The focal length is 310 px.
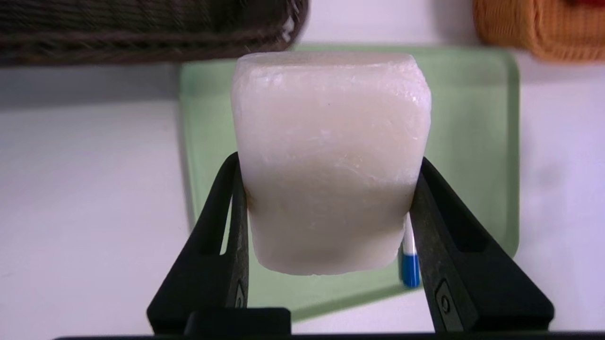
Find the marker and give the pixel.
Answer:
[410, 259]

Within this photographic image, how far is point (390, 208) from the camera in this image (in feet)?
0.331

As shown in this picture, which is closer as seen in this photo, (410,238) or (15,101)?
(15,101)

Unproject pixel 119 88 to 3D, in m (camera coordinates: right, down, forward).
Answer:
(-0.153, -0.068, 0.257)

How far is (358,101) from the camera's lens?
0.275ft

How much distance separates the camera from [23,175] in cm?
24.2

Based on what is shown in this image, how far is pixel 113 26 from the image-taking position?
24.1 centimetres

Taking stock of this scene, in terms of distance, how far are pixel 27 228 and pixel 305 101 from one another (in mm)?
283

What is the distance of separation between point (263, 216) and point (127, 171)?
0.693 feet

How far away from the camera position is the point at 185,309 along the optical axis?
6.1cm

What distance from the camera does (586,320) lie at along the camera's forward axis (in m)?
0.457

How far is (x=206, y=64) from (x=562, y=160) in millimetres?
474

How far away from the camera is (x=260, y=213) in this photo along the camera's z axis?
0.102m

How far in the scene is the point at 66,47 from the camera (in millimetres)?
161

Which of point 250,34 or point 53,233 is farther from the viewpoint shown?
point 53,233

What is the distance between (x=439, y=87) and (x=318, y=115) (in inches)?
12.34

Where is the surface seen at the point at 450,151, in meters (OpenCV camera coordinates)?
(0.177, -0.019, 0.356)

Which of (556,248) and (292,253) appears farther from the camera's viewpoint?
(556,248)
